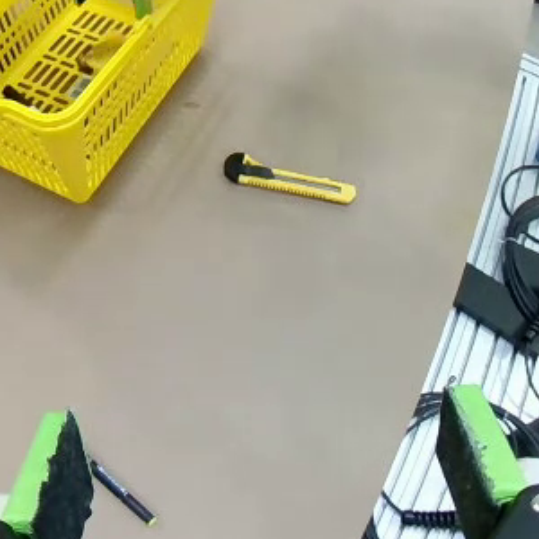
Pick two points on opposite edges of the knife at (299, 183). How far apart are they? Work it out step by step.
Physical span ≈ 14.5 cm
Opposite edges: (223, 165), (354, 197)
Span in the image = √((354 − 223)² + (197 − 165)²) = 135 px
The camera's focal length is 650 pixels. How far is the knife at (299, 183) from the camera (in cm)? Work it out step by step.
Distance = focal length × physical span ÷ span in the image = 650 × 14.5 ÷ 135 = 69.8 cm
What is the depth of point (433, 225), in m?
0.683
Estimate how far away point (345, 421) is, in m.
0.572
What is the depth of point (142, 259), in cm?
65.1
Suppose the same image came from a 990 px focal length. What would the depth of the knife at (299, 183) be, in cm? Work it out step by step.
Distance = focal length × physical span ÷ span in the image = 990 × 14.5 ÷ 135 = 106.3 cm
